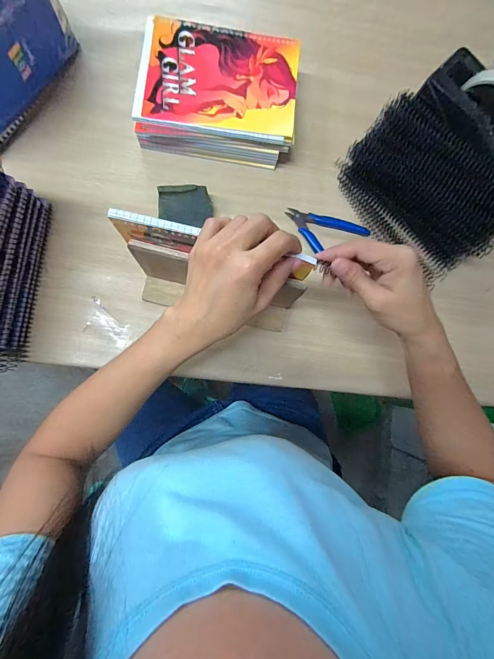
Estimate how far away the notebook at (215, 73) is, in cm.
42.9
